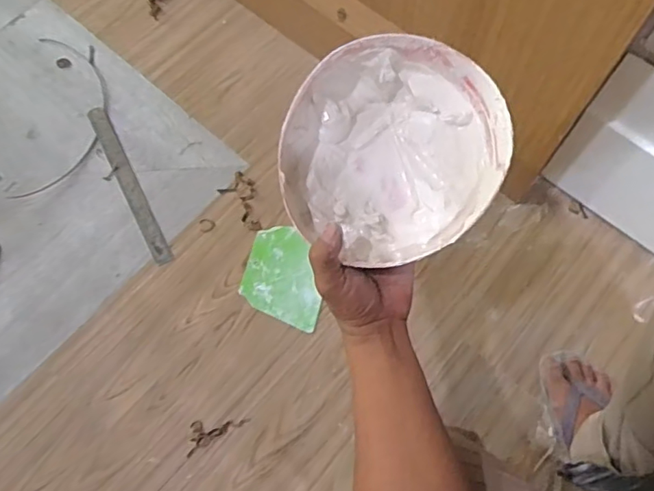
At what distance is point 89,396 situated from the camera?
2.697 ft

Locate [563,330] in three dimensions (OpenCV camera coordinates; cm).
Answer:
(36.3, 13.1, 84.2)

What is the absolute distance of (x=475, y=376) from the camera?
0.801 m

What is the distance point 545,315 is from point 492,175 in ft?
1.413

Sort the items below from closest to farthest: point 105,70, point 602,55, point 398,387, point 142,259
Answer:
point 398,387, point 602,55, point 142,259, point 105,70

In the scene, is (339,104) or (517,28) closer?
(339,104)

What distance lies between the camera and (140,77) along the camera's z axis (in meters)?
1.000

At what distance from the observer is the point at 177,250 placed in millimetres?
889

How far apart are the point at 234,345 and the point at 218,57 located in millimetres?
537

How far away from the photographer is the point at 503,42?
67.3cm

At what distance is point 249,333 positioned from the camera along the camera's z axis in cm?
83.7

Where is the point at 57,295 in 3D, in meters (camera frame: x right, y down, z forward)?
(-0.434, 0.080, 0.885)

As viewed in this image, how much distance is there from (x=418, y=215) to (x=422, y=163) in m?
0.051

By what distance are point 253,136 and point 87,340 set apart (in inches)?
16.90

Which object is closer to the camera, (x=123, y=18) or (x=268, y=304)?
(x=268, y=304)

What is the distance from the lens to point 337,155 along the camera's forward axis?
1.728ft

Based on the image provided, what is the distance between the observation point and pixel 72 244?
0.895 m

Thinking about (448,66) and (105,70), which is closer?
(448,66)

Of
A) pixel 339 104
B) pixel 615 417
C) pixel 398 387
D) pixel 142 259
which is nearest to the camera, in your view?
pixel 398 387

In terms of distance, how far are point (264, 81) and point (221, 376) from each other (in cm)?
52.0

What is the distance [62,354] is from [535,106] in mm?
784

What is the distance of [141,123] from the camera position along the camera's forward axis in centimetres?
96.8

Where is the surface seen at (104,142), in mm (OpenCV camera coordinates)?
(-385, -179, 951)
